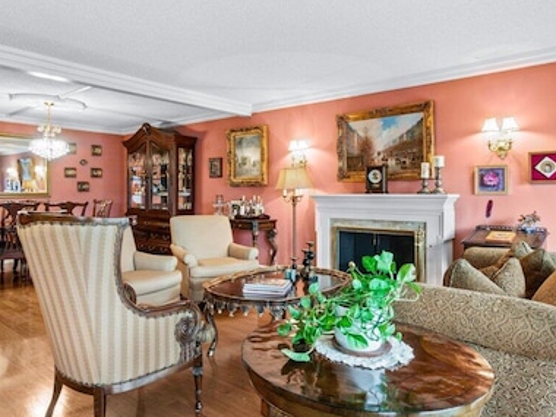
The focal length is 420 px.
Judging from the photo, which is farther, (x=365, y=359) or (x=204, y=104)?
(x=204, y=104)

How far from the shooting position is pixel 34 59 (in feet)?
12.1

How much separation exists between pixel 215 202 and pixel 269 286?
4.02 metres

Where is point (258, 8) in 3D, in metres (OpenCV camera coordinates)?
(-0.14, -1.38, 2.82)

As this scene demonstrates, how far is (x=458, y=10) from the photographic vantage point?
9.72ft

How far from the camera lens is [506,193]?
4108mm

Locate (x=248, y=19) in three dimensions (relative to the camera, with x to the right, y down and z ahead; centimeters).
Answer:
(-23, -139, 301)

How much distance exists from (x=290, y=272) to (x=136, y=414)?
128 cm

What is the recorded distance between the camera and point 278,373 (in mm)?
1232

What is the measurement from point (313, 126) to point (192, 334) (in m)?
3.74

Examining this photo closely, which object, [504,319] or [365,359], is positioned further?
[504,319]

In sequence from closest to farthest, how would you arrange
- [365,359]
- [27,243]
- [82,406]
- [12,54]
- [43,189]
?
[365,359] < [27,243] < [82,406] < [12,54] < [43,189]

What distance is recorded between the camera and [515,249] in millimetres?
2730

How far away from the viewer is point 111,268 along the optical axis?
1911mm

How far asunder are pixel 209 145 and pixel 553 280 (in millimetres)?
5452

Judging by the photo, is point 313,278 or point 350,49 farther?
point 350,49

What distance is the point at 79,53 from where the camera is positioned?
3.69 metres

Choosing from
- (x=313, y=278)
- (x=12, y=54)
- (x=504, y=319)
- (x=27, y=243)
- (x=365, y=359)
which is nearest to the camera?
(x=365, y=359)

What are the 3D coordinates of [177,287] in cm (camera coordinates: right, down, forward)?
(-91, 71, 375)

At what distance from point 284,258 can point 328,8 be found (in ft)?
11.9

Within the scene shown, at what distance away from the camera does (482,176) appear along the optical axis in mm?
4227

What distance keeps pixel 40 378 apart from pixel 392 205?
138 inches

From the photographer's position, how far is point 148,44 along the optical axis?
3.50 meters
